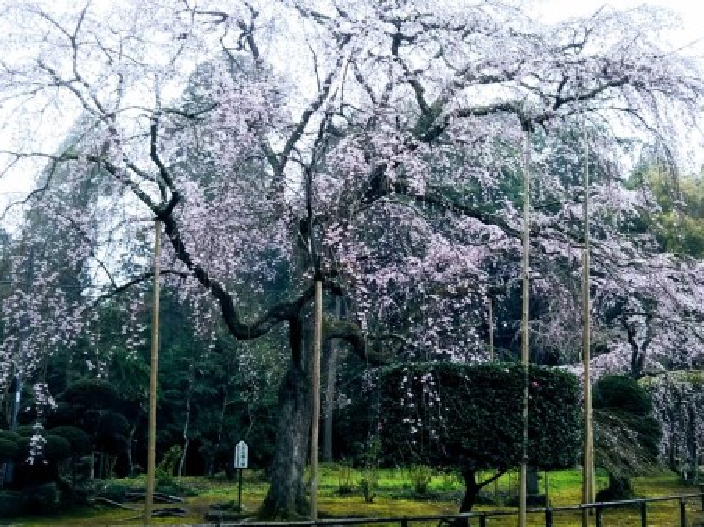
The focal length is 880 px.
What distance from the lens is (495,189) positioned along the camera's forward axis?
49.2 ft

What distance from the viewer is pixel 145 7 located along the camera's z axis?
495 inches

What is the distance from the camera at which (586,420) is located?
36.7 ft

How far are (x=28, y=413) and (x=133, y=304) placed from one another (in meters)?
16.2

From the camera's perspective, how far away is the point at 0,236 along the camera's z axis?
12.7m

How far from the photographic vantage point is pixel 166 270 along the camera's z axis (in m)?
13.2

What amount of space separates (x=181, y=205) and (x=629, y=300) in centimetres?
835

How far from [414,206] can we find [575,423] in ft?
14.5

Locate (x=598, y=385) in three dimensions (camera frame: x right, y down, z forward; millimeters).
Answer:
(4457, 2215, 15696)

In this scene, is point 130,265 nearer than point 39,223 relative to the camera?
No

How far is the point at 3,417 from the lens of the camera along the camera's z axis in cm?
2659

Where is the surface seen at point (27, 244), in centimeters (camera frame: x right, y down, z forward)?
(-449, -27, 1226)

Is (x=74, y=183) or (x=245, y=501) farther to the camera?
(x=245, y=501)

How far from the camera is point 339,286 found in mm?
11932

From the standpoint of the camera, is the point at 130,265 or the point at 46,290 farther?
the point at 130,265

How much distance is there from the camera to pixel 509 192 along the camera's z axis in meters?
20.6

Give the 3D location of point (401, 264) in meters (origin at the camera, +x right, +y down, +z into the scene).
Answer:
(0.78, 0.01, 13.56)

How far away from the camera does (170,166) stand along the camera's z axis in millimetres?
12778

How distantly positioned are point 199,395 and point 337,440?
6027mm

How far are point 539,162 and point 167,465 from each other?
1611 cm

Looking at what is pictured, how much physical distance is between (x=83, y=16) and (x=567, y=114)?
6.99 meters

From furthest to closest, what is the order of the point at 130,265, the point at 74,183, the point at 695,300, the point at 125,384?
the point at 125,384
the point at 130,265
the point at 695,300
the point at 74,183

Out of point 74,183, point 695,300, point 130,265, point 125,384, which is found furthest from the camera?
point 125,384
